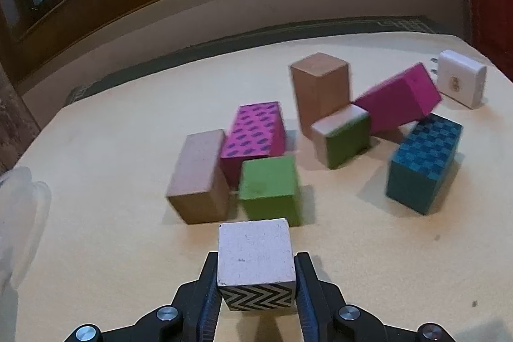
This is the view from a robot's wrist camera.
- Using the green cube seen at (270, 180) as the anchor, say whether the teal checkered block seen at (421, 162) is right or left of it in the image.
= right
- To end up at the tan block seen at (321, 78), should the teal checkered block seen at (421, 162) be nudged left or right?
= left
- With the white block seen at (255, 275) as reference, answer right or left: where is the teal checkered block seen at (421, 162) in the image?
= right
- Is the white block seen at (255, 275) too wide to fit between gripper fingers opened all the way to 10 mm? Yes or no?
= Yes
- Compared with the green cube seen at (270, 180), is the white block seen at (255, 275) farther from the camera or closer to it?
= closer
- Which way, closer to the camera or farther from it, must the white block seen at (255, 275) be carried to arrive at the tan block seen at (321, 78)?
= farther
- On screen, relative to the white block seen at (255, 275), is the green cube seen at (270, 180) up or down?
= up
- Determine whether the white block seen at (255, 275) is down or up from the tan block seen at (321, 78) in the image.
= down
